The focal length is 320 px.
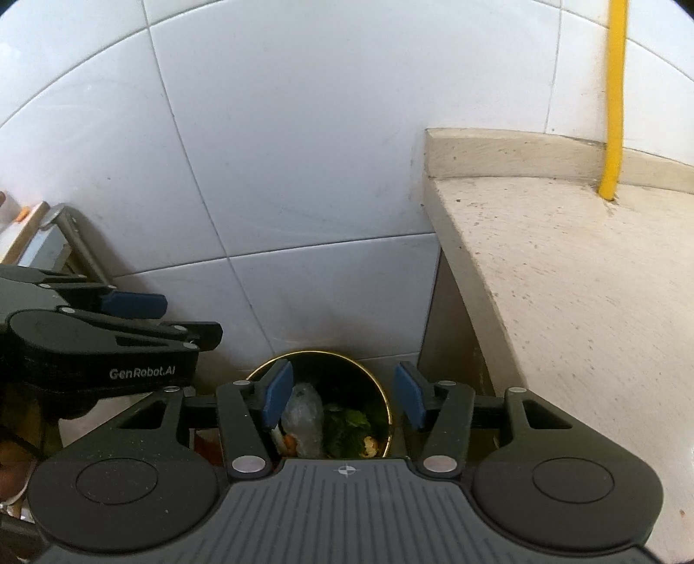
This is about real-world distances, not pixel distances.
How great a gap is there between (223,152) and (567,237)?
0.282 m

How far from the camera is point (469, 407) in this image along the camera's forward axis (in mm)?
81

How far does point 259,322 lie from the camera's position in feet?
1.367

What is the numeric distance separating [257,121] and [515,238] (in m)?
0.212

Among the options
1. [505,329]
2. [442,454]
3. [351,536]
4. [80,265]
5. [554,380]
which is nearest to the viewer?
[351,536]

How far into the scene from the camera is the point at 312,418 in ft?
1.510

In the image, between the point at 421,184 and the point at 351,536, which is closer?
the point at 351,536

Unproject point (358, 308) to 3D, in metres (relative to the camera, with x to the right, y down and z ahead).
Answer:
(0.016, 0.015, 0.407)

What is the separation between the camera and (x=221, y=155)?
0.785 ft

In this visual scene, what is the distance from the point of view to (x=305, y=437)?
0.457 meters

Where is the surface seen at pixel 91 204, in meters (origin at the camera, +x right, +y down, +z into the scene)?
(-0.262, -0.095, 0.247)

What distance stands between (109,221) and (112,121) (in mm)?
115

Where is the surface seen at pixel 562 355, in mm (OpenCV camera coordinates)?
(115, 31, 142)

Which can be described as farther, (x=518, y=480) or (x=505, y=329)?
(x=505, y=329)

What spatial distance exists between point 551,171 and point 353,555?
32.7 cm

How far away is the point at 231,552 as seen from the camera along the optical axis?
3.4cm

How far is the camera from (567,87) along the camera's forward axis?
195 millimetres

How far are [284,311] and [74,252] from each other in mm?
268

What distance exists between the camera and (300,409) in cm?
46.0

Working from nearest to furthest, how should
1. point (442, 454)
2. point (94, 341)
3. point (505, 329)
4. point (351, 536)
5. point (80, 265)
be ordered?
point (351, 536) → point (442, 454) → point (94, 341) → point (505, 329) → point (80, 265)

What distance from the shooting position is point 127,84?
6.77 inches

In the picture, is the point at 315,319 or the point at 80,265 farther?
the point at 315,319

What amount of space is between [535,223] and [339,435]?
41.7 cm
